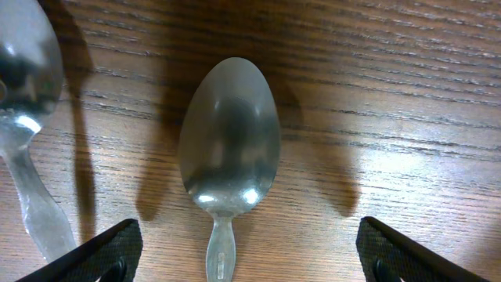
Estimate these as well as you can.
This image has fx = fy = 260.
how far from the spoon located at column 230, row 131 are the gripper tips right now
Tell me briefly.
4.5 cm, roughly.
